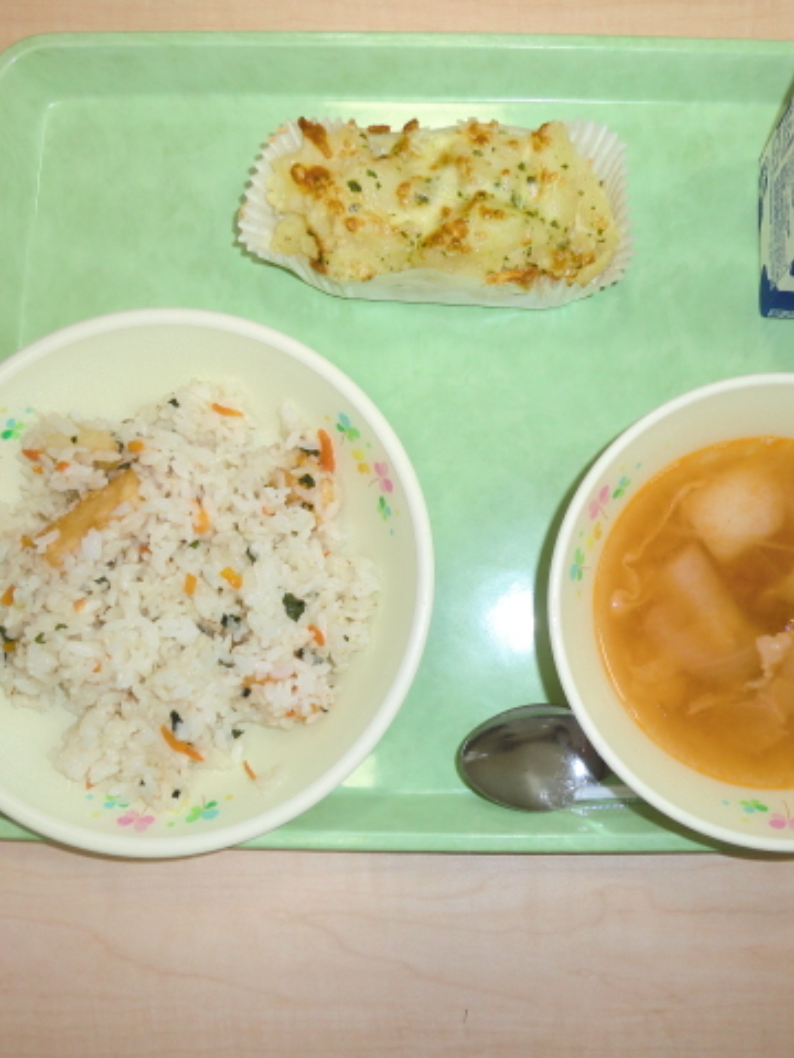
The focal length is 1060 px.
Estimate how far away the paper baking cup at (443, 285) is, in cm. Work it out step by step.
Opposite edges: (237, 213), (630, 213)
True size ≈ 13.1 cm
Size in pixels = 630 - 237 = 393 px
Depth = focal length * true size / size in pixels = 1060 * 13.1 / 393 = 35.3 cm
